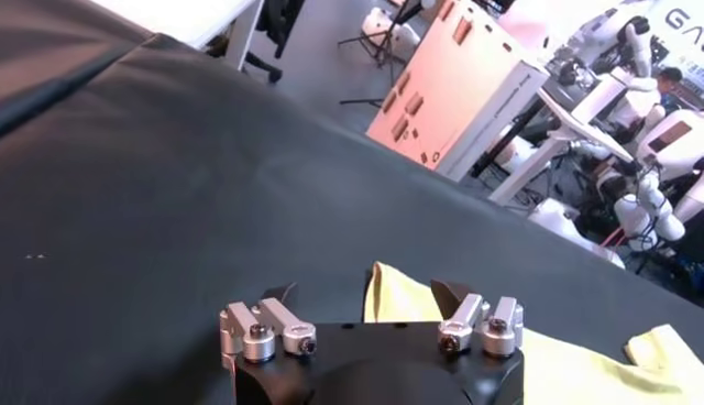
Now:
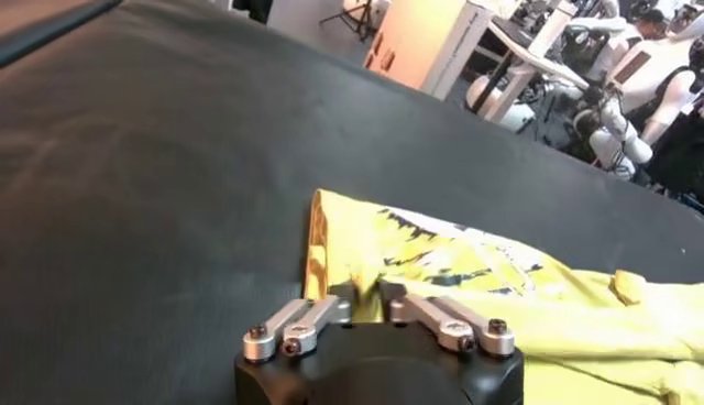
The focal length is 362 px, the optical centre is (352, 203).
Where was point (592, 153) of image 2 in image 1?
[614, 220]
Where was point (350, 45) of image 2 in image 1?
[366, 71]
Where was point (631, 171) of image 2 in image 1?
[654, 242]
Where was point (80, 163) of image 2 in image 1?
out of view
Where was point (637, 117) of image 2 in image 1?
[670, 189]
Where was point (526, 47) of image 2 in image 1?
[570, 111]
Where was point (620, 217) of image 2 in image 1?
out of view
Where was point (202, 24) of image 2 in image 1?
[217, 111]
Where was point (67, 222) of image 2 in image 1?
out of view
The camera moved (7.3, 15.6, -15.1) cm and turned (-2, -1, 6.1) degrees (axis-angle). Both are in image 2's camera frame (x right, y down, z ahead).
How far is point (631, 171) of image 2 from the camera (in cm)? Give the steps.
Match in image 1: (654, 242)
Lens distortion: small
Without the rotation = (654, 242) rotated by (2, 1, -6.1) degrees = (666, 197)
Parallax in x = 666 - 631 = 35 px
Pixels from centre = 666 - 352 = 314 px
Depth = (focal length * move right - pixels from centre * move ahead) / parallax = (362 * 7.3 - 314 * (-15.1)) / 35 = (2642.6 - (-4741.4)) / 35 = 7384 / 35 = 211.0 cm
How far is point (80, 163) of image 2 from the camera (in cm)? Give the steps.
Match in image 1: out of view, so can't triangulate
Depth by eye ≈ 25.7 cm
